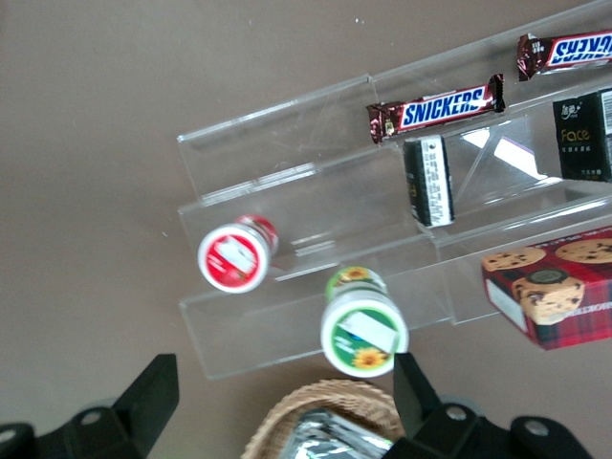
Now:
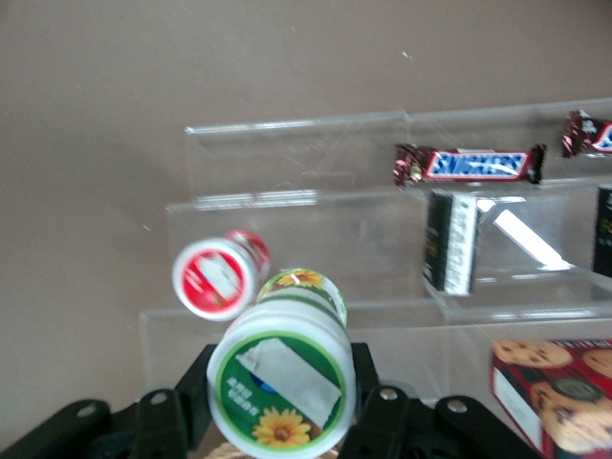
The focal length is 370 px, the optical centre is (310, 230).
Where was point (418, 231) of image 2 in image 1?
[401, 179]
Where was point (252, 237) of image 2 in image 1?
[258, 218]
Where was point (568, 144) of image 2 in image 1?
[523, 68]
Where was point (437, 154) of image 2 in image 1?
[405, 106]
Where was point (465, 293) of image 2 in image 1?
[448, 222]
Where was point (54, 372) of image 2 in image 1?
[118, 377]
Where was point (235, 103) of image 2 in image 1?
[215, 104]
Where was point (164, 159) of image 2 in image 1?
[165, 169]
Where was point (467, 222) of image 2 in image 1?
[437, 161]
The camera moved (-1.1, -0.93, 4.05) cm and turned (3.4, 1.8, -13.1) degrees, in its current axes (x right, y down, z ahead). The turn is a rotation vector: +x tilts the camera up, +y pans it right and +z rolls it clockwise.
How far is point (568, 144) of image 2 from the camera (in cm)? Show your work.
Match in image 1: (523, 68)
Lens distortion: small
Corrected for the turn = (523, 68) rotated by (-3.4, -1.8, 13.1) degrees = (531, 145)
Parallax in x = 531 - 568 = -37 px
Pixels from centre = 531 - 310 = 221 px
Depth = (focal length * move right - pixels from centre * move ahead) / parallax = (370 * (-1.1) - 221 * 4.05) / (-37) = (-407 - 895.05) / (-37) = -1302.05 / (-37) = 35.2 cm
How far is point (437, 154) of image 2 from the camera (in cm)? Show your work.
Match in image 1: (405, 106)
Lens distortion: small
Corrected for the turn = (405, 106) rotated by (-3.4, -1.8, 13.1) degrees = (414, 153)
Parallax in x = 414 - 437 = -23 px
Pixels from centre = 414 - 310 = 104 px
Depth = (focal length * move right - pixels from centre * move ahead) / parallax = (370 * (-1.1) - 104 * 4.05) / (-23) = (-407 - 421.2) / (-23) = -828.2 / (-23) = 36.0 cm
